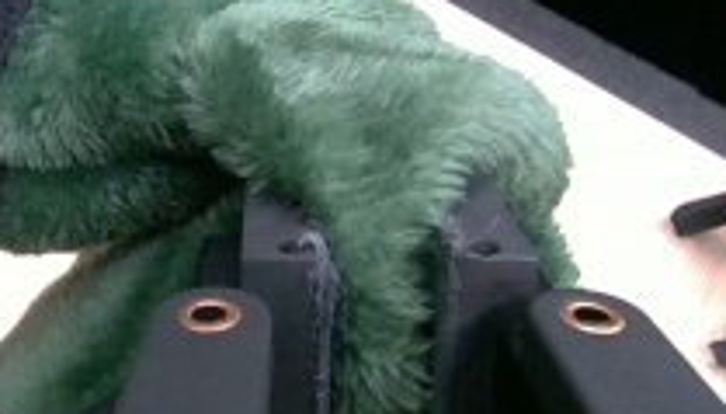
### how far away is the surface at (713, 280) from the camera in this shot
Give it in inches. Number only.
19.8

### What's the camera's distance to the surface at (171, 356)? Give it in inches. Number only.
2.6

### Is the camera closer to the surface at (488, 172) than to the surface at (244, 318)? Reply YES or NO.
NO

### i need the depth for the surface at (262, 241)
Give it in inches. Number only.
3.3

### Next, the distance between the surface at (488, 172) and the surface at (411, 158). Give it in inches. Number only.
0.4

